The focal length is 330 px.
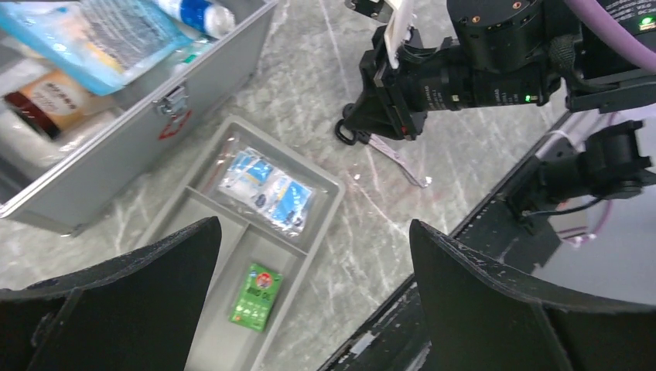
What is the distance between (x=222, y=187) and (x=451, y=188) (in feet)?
0.99

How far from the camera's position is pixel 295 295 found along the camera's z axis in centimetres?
35.0

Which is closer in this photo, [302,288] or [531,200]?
[302,288]

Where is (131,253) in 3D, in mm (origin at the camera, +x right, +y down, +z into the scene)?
(-59, 20, 100)

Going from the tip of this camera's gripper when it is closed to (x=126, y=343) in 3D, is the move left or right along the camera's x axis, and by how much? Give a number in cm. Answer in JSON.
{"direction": "left", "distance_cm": 4.3}

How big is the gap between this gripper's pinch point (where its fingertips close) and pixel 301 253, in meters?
0.20

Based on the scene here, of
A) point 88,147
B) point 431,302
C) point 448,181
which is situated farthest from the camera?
point 448,181

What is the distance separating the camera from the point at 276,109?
0.39 m

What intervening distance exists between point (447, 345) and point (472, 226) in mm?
385

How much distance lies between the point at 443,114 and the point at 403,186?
0.459ft

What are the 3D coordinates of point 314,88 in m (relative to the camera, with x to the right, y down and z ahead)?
(-0.016, -0.124, 0.419)

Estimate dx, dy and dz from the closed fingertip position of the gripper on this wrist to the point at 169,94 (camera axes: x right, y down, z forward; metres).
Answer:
(-0.107, -0.084, 0.087)

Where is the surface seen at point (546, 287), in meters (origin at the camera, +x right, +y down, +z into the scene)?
(0.052, 0.023, 0.078)

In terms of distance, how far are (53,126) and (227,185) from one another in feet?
0.49

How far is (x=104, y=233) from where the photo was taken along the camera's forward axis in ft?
0.99

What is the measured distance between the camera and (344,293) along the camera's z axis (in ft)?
1.21

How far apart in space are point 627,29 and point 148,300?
0.933ft

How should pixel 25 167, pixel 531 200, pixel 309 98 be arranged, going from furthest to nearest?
pixel 531 200 > pixel 309 98 > pixel 25 167

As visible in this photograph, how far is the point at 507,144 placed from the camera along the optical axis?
52.1cm

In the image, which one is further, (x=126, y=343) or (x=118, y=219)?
(x=118, y=219)

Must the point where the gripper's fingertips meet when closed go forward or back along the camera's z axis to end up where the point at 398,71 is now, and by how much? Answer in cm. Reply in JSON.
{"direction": "forward", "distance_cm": 13.9}

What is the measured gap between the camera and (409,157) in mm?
446

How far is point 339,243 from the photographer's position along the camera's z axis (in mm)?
382

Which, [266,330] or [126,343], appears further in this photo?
[266,330]

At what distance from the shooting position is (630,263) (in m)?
0.56

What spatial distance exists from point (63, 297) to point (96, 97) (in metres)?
0.28

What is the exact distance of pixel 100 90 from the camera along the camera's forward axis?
0.828 ft
